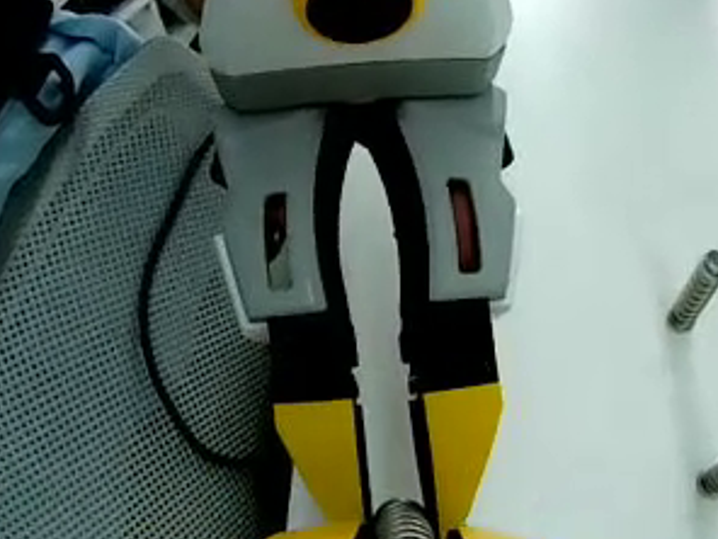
From the camera, how far is the spot at pixel [462, 503]?
Answer:
11.8 cm.
From the camera, how far is the spot at pixel [110, 239]?
Answer:
23.3 cm.
From the camera, how far is the spot at pixel [71, 418]?
Answer:
20.0 cm.
From the camera, how far is the spot at pixel [578, 394]?
Answer:
22.9 cm.
From the camera, how far is the spot at pixel [231, 15]?
Answer:
9.8 cm.
From the camera, how far is the spot at pixel [481, 30]?
Answer:
10.4 cm.
the depth at the spot at pixel [200, 525]?
Answer:
23.2 cm.
